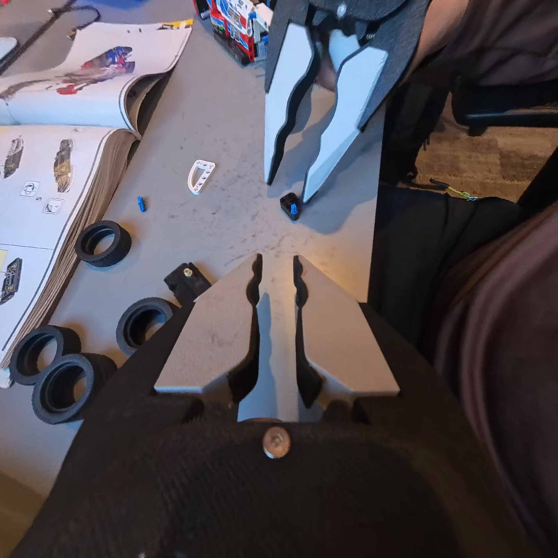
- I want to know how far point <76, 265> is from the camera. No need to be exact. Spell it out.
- nine inches
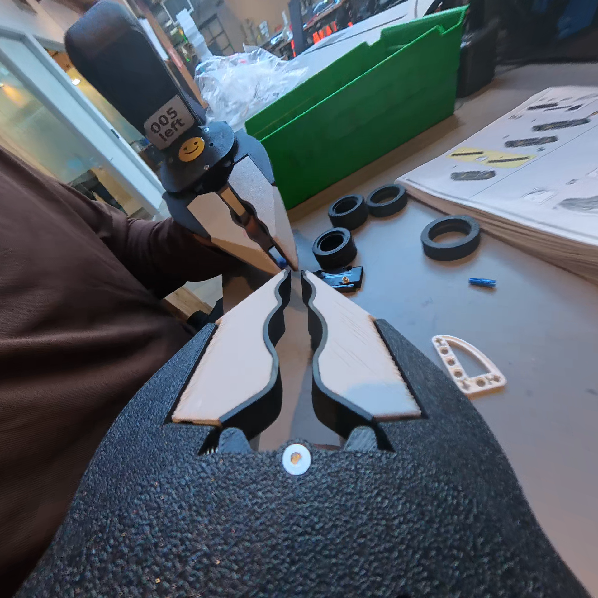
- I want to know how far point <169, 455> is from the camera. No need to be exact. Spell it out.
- two inches
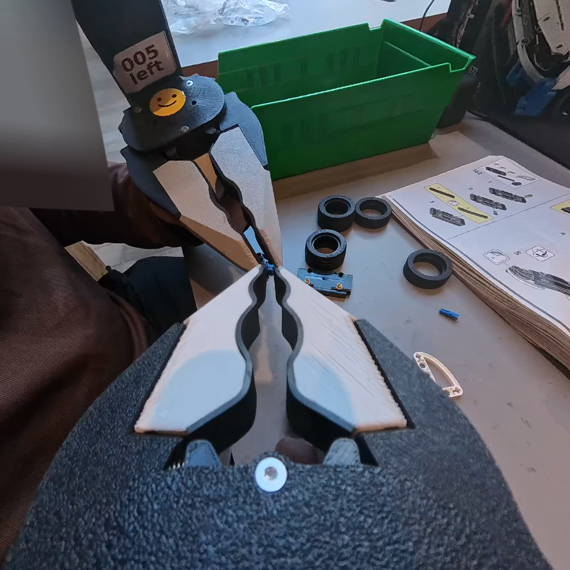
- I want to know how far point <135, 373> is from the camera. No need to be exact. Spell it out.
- three inches
